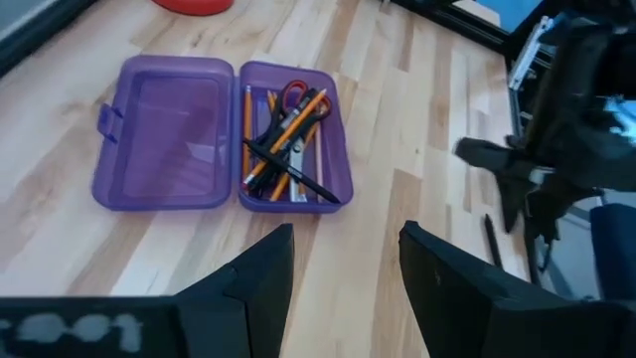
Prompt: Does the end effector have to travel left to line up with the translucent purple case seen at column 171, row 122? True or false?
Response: True.

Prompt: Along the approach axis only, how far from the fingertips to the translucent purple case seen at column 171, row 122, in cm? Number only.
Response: 30.6

